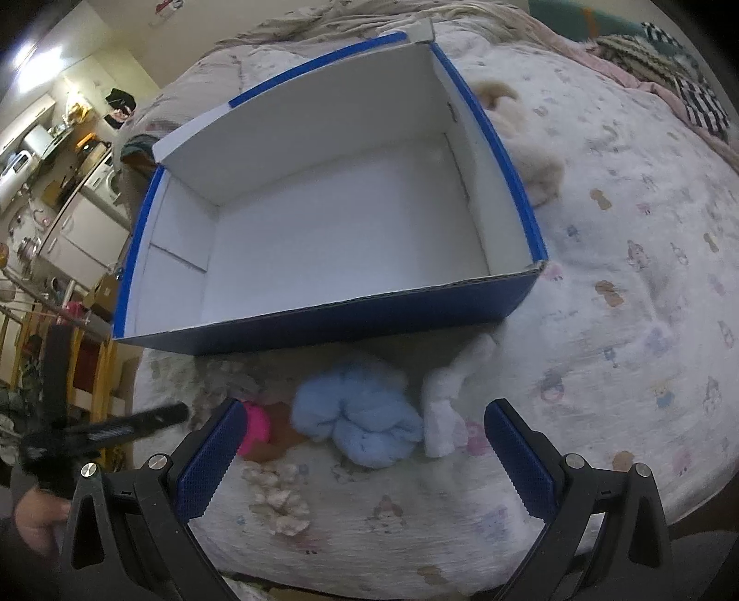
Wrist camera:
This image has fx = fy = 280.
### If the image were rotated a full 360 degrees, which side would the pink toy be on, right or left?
left

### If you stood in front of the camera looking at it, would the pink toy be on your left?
no

